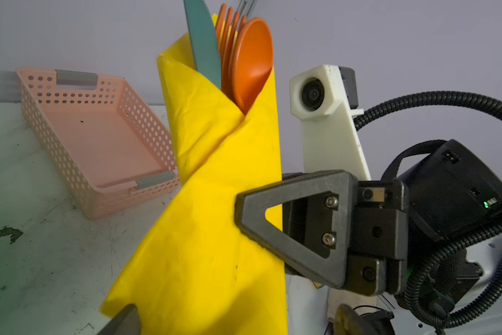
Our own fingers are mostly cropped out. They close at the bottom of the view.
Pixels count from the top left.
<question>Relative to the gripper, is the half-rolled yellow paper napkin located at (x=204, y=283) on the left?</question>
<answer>yes</answer>
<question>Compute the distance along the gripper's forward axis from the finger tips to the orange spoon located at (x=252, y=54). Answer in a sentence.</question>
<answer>The orange spoon located at (x=252, y=54) lies ahead of the gripper tips, along the gripper axis, by 9 centimetres.</answer>
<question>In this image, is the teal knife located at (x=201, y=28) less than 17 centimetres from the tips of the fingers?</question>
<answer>yes</answer>
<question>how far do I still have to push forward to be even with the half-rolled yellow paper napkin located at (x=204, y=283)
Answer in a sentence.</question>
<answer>In the pointing direction, the distance still to close between the jaws and the half-rolled yellow paper napkin located at (x=204, y=283) is 1 centimetre.</answer>
